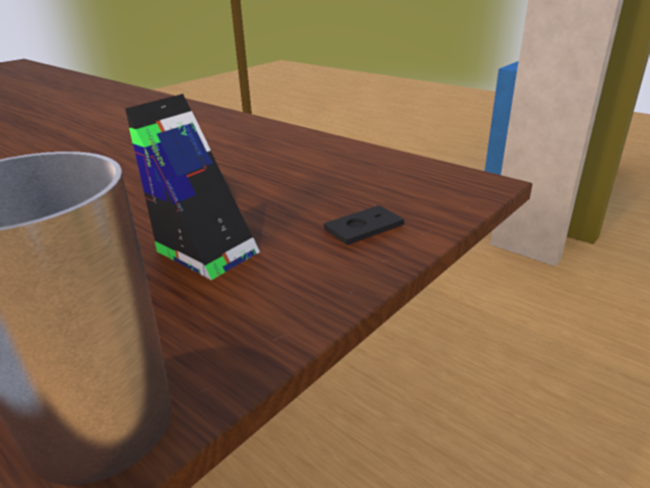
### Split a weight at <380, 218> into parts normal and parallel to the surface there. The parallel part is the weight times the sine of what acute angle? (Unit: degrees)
1

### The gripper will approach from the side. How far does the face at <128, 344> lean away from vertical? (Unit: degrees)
1

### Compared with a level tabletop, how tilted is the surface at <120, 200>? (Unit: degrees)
90

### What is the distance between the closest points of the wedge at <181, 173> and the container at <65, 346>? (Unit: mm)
153

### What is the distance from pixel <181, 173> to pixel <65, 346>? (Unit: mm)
315

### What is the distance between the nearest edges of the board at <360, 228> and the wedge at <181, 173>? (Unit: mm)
97

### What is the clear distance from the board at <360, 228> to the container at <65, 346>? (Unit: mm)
287

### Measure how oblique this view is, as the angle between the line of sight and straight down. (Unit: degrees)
60

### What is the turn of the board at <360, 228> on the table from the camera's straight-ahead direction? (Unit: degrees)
58

